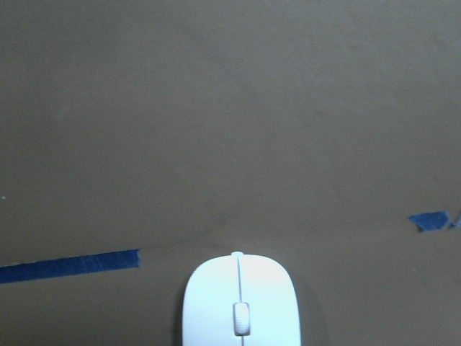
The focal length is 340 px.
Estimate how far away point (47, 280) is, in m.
0.173
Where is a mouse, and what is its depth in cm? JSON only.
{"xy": [240, 303], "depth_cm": 15.6}
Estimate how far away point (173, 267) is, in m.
0.176
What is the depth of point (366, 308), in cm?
18.5
